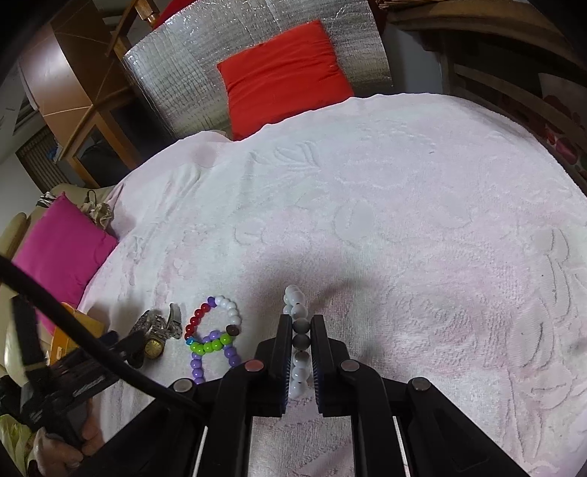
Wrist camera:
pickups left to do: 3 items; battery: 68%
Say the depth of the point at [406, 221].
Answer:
The depth is 19.5 centimeters.
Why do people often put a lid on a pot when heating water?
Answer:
A lid keeps heat in, so the water boils sooner.
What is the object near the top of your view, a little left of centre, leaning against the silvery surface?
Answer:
It is a red cushion.
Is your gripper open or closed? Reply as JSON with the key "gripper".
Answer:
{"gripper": "open"}
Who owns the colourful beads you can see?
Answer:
I can't tell who owns the beads from this photo.
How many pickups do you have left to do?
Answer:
3 items
